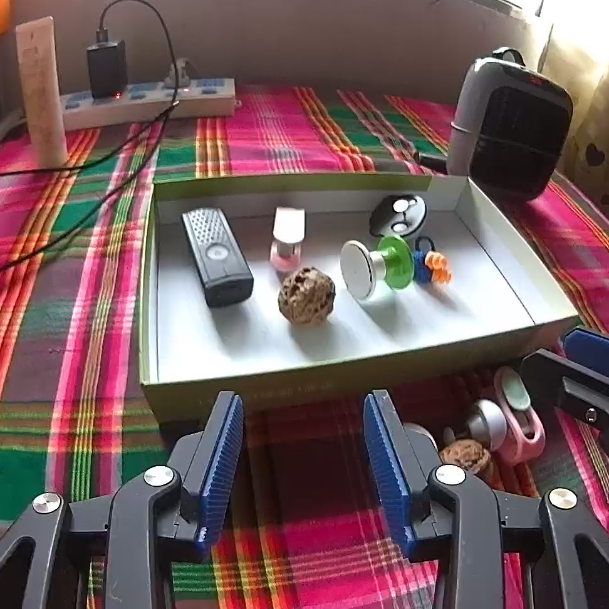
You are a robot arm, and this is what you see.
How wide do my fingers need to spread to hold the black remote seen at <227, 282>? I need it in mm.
~25 mm
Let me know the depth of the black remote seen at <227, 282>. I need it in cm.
~19 cm
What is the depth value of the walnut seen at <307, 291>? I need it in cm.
~19 cm
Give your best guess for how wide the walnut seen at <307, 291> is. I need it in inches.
~1 in
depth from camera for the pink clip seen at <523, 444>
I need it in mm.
~151 mm
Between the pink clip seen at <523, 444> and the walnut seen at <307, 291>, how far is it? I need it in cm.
~13 cm
